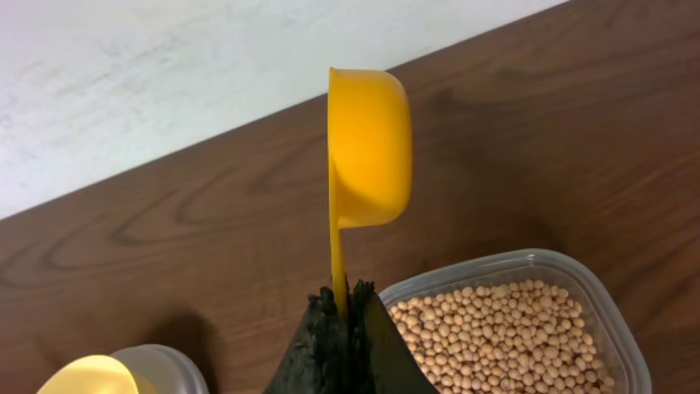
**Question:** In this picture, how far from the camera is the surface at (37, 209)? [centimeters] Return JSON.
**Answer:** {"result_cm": 58.0}

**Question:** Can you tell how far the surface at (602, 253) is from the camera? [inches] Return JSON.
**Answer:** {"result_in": 13.4}

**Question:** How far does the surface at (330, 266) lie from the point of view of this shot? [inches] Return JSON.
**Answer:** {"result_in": 15.8}

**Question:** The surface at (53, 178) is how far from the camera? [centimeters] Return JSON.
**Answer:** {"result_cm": 54.4}

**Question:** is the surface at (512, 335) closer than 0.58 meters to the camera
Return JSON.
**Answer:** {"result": true}

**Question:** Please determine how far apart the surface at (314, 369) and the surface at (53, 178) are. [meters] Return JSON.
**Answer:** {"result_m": 0.622}

